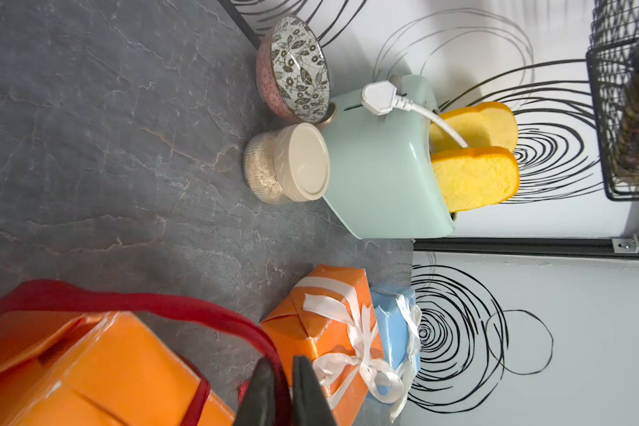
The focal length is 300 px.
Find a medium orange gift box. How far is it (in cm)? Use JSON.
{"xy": [322, 325], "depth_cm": 31.9}
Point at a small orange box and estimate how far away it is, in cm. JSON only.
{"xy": [66, 385], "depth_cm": 12.0}
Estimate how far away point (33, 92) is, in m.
0.21
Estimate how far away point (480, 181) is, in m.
0.37
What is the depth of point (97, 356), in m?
0.13
